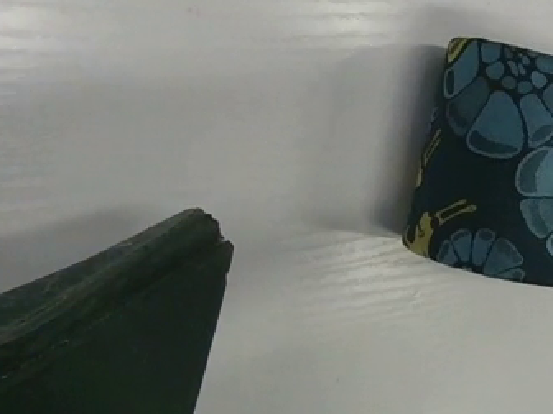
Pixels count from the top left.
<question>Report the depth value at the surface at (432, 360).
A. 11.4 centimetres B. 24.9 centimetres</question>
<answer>B</answer>
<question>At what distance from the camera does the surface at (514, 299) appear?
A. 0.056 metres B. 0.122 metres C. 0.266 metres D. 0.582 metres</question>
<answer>C</answer>
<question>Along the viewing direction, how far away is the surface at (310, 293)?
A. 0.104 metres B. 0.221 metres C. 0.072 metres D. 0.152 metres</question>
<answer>B</answer>
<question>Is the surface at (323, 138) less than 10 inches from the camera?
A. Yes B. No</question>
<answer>A</answer>
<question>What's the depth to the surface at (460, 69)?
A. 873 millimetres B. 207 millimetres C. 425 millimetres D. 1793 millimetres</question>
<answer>B</answer>
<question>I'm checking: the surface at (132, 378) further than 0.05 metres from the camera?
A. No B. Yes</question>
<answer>B</answer>
